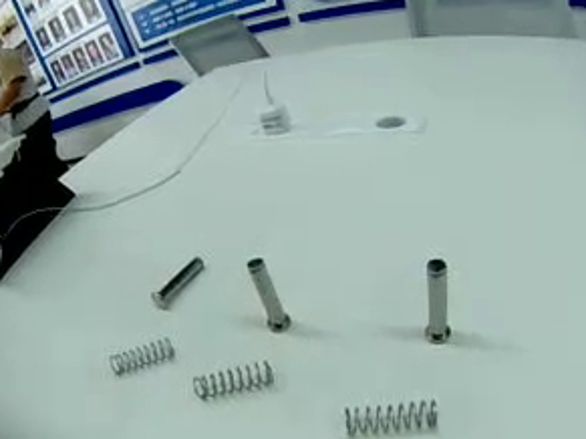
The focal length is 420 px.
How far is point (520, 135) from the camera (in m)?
0.398
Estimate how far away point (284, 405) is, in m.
0.252
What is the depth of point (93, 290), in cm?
43.2
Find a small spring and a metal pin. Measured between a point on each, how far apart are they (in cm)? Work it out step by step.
Small spring: at (242, 377), depth: about 27.6 cm
Metal pin: at (278, 321), depth: about 29.9 cm
Gap across the image: about 4.4 cm
Depth gap = 29.9 - 27.6 = 2.3 cm
Distance = sqrt(gap across the image^2 + depth gap^2) = sqrt(4.4^2 + 2.3^2) = 5.0 cm
